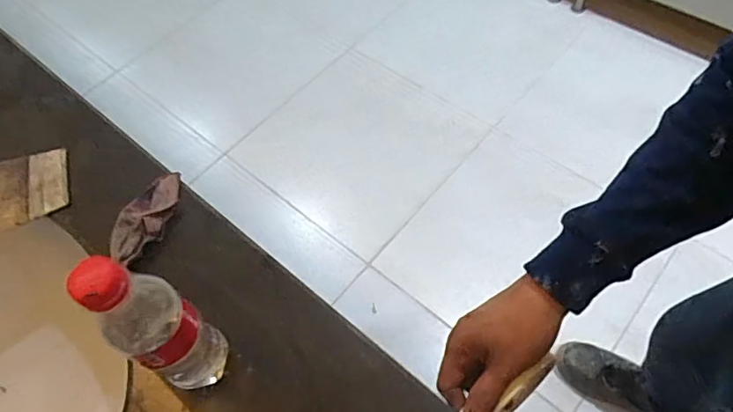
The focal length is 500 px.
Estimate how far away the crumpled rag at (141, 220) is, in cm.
52.4
